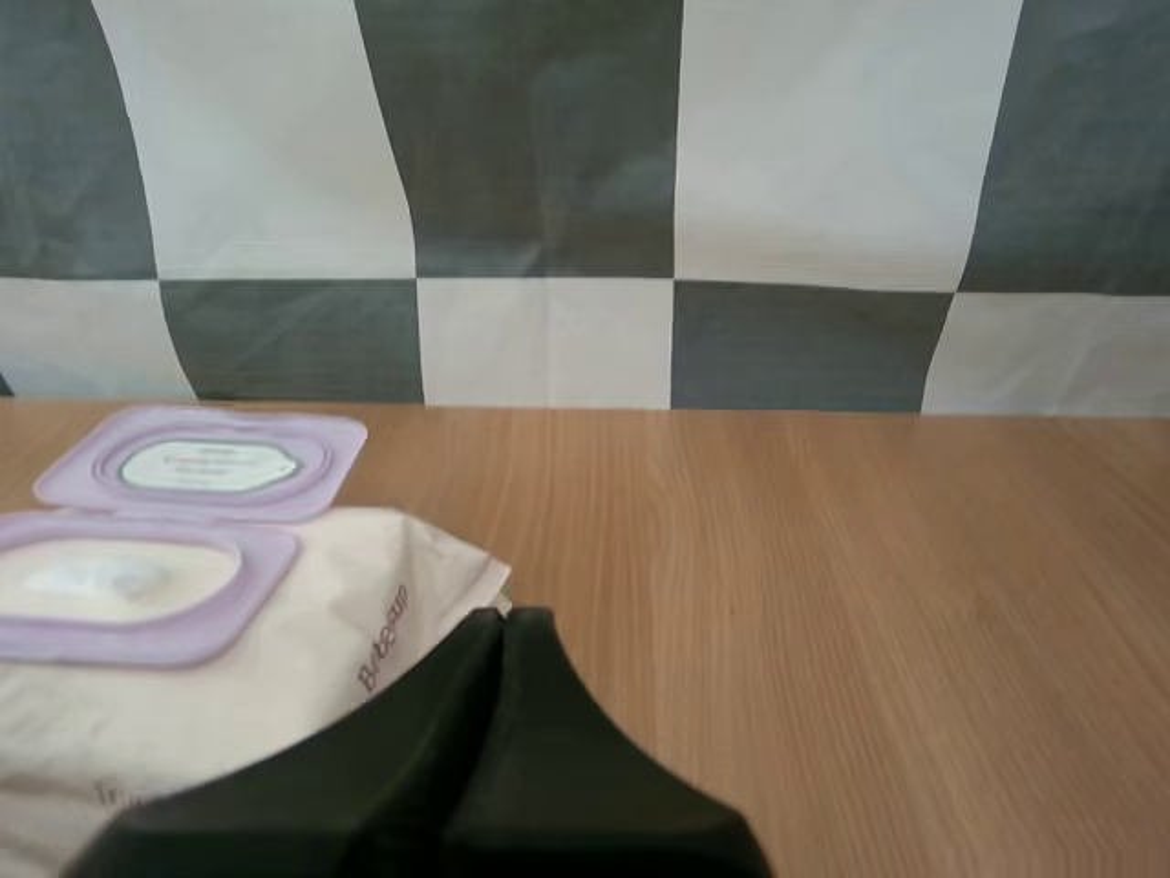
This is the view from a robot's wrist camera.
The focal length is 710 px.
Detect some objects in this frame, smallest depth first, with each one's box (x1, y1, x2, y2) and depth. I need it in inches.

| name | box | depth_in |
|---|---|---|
| white wet wipes pack | [0, 507, 510, 878] | 7.4 |
| checkered fabric | [0, 0, 1170, 415] | 14.7 |

